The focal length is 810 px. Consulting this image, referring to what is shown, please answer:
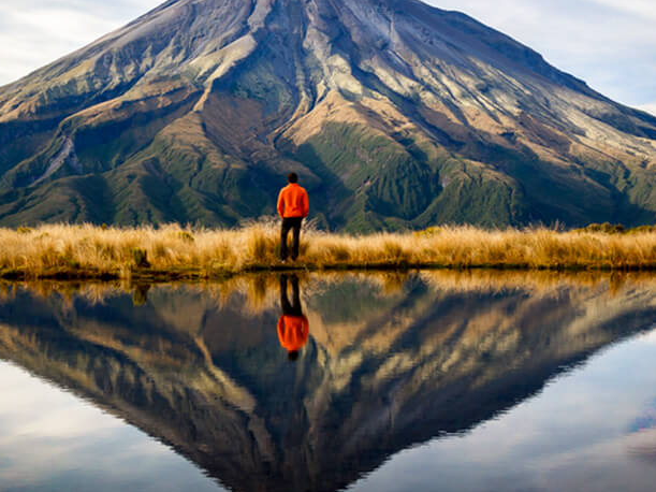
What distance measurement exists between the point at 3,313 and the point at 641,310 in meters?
7.98

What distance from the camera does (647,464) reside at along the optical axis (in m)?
4.27

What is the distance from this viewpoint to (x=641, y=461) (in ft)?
14.1

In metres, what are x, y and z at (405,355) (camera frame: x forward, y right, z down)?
(7.08, 0.66, 0.94)

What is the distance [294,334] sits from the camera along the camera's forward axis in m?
8.16

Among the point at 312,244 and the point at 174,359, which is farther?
the point at 312,244

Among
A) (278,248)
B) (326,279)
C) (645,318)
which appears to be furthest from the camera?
(278,248)

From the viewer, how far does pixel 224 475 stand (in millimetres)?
4018

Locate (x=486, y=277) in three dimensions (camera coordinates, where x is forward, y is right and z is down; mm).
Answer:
(15471, 3001, 593)

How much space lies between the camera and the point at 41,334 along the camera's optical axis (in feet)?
26.7

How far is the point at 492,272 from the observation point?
55.6 ft

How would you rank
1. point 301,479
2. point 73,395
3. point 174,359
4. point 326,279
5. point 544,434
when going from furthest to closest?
1. point 326,279
2. point 174,359
3. point 73,395
4. point 544,434
5. point 301,479

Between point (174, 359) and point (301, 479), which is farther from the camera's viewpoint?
point (174, 359)

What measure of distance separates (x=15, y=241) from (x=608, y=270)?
12.8 meters

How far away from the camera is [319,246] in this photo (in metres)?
18.4

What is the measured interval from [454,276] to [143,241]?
6.62 metres

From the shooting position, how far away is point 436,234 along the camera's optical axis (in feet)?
66.2

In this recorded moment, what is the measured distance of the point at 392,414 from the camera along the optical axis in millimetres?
5107

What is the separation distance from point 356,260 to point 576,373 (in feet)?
38.8

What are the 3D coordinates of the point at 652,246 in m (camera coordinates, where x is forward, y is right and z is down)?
(18.83, 7.42, 0.00)

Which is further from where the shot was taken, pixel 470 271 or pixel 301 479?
pixel 470 271

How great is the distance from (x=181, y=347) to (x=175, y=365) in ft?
2.71

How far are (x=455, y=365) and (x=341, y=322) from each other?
2.55 metres
